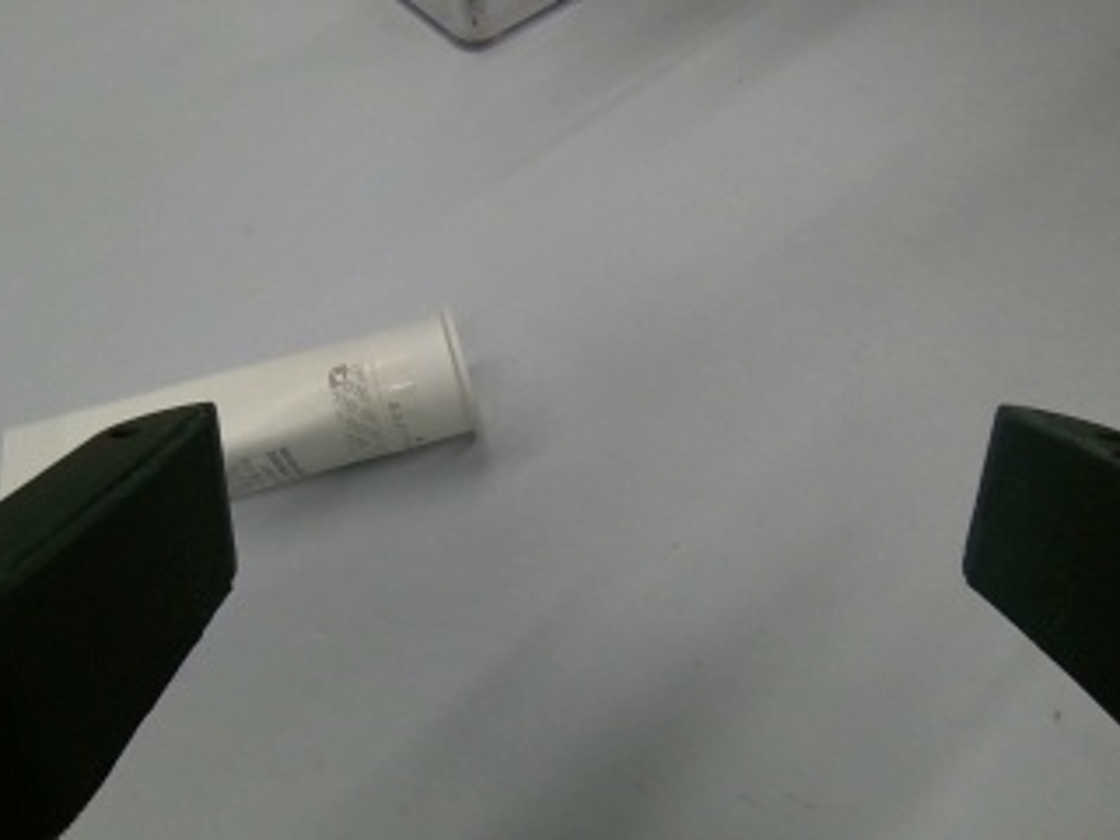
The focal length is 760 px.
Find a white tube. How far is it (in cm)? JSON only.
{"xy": [327, 407], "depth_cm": 14.1}
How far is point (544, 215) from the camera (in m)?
0.192
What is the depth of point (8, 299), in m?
0.186
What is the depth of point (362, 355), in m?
0.143
